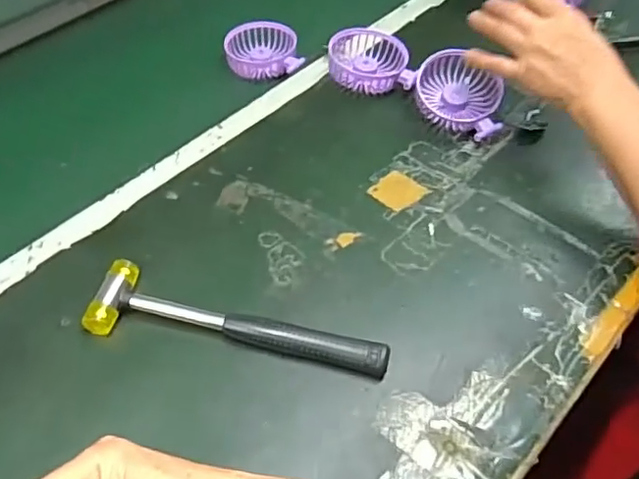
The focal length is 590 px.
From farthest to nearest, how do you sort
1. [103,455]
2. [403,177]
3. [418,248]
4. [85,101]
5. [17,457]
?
[85,101] > [403,177] > [418,248] > [17,457] > [103,455]

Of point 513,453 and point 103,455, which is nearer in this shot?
point 103,455

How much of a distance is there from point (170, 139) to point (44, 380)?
34.9 cm

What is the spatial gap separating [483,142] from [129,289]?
0.38 meters

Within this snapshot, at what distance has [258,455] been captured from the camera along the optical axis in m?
0.41

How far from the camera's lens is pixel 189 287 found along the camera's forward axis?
0.51 m

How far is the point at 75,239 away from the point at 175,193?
0.333 feet

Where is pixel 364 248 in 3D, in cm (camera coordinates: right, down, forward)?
(4.1, 0.8, 53.8)

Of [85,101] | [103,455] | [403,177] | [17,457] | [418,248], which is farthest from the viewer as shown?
[85,101]

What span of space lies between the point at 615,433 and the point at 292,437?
59.8 cm

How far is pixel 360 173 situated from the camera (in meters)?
0.60

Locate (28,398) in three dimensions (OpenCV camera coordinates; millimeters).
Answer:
(-223, 121, 446)

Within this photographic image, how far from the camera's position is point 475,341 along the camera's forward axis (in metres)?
0.49

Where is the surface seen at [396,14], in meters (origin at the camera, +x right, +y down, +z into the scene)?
(0.102, -0.302, 0.801)

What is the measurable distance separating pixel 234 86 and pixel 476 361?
471 mm

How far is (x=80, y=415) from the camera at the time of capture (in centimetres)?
43.9

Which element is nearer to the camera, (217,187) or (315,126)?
(217,187)

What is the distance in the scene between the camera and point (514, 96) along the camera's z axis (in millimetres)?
680

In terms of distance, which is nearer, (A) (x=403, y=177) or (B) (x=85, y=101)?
(A) (x=403, y=177)

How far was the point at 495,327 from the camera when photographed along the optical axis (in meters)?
0.49

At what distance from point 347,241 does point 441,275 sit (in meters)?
0.09

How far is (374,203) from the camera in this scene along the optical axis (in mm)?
574

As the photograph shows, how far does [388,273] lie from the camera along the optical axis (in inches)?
20.55
